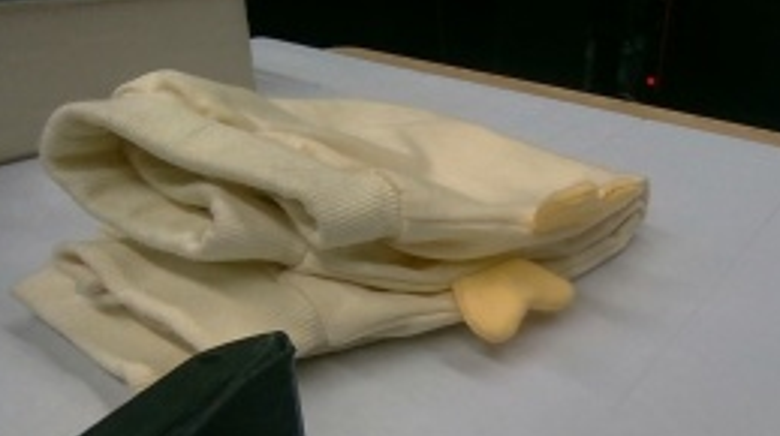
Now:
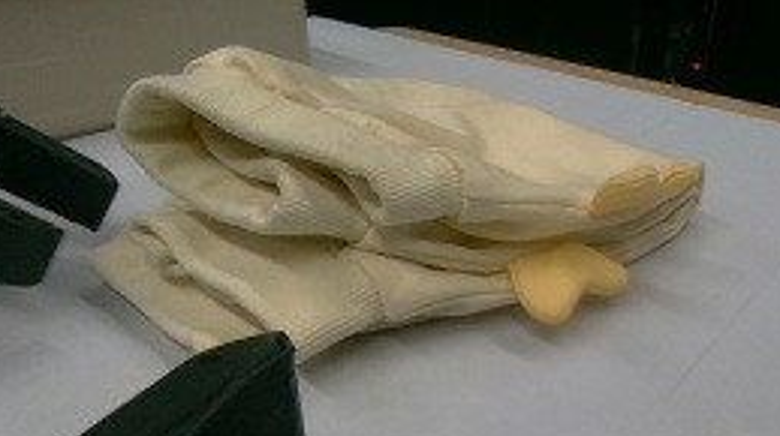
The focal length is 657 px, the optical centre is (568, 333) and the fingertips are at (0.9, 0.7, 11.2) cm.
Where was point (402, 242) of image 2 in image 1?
[342, 264]
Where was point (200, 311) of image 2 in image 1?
[134, 340]
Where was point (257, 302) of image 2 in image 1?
[193, 329]
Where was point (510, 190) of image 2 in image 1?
[451, 210]
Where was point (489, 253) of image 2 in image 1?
[432, 273]
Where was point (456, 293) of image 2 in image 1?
[399, 313]
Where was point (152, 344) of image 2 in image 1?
[84, 376]
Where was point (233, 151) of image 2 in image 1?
[165, 177]
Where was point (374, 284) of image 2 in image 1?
[315, 307]
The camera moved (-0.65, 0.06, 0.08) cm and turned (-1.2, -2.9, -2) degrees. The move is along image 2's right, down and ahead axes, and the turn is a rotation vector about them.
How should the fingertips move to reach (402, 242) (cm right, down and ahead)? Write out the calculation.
Match in image 1: (342, 264)
Lens distortion: small
With the camera's turn undone = (342, 264) rotated by (1.2, 2.9, 2) degrees = (381, 244)
Disparity in x = 381 − 402 = -21 px
Pixels from centre = 381 − 568 = -187 px
Depth = (focal length × move right − pixels from centre × move ahead) / disparity = (657 × (-0.65) − (-187) × 0.08) / (-21) = (-427.05 − (-14.96)) / (-21) = -412.09 / (-21) = 19.6 cm
Right of the camera = (x − centre x) × depth / focal length = (402 − 568) × 19.6 / 657 = -5.0 cm
Down from the camera = (y − centre y) × depth / focal length = (242 − 333) × 19.6 / 657 = -2.7 cm
From the fingertips = (right, down, depth) − fingertips = (-5.0, -2.7, 19.6) − (0.9, 0.7, 11.2) = (-5.9, -3.4, 8.4) cm
Would closing now pinch that exact spot? no
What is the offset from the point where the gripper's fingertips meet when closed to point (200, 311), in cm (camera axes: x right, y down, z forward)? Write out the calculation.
Match in image 1: (134, 340)
Lens distortion: small
With the camera's turn undone = (134, 340) rotated by (1.2, 2.9, 2) degrees = (180, 312)
Disparity in x = 180 − 200 = -20 px
Pixels from centre = 180 − 568 = -388 px
Depth = (focal length × move right − pixels from centre × move ahead) / disparity = (657 × (-0.65) − (-388) × 0.08) / (-20) = (-427.05 − (-31.04)) / (-20) = -396.01 / (-20) = 19.8 cm
Right of the camera = (x − centre x) × depth / focal length = (200 − 568) × 19.8 / 657 = -11.1 cm
Down from the camera = (y − centre y) × depth / focal length = (311 − 333) × 19.8 / 657 = -0.7 cm
From the fingertips = (right, down, depth) − fingertips = (-11.1, -0.7, 19.8) − (0.9, 0.7, 11.2) = (-12.0, -1.4, 8.6) cm
Would closing now pinch that exact spot? no
